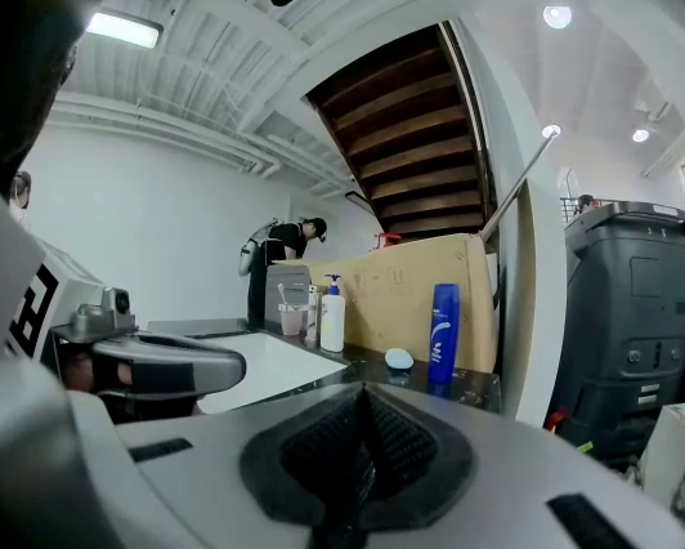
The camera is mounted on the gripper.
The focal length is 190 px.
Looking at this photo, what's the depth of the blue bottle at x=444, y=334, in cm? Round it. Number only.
30
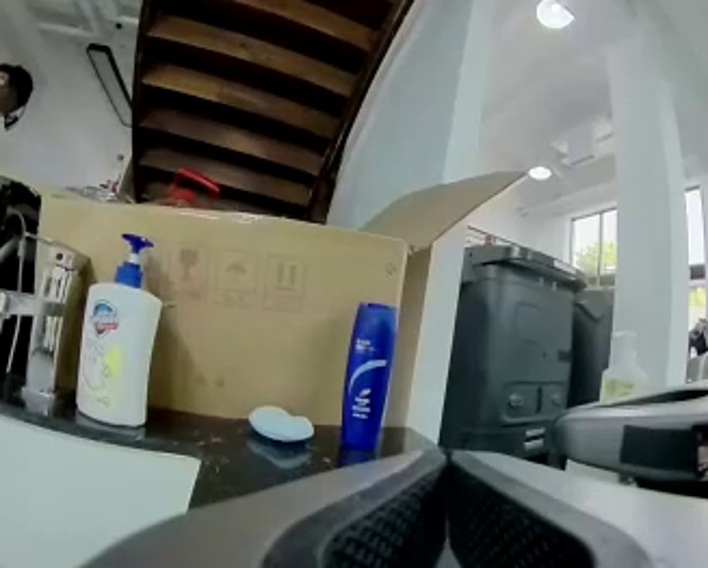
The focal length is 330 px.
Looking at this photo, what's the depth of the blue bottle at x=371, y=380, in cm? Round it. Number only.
40
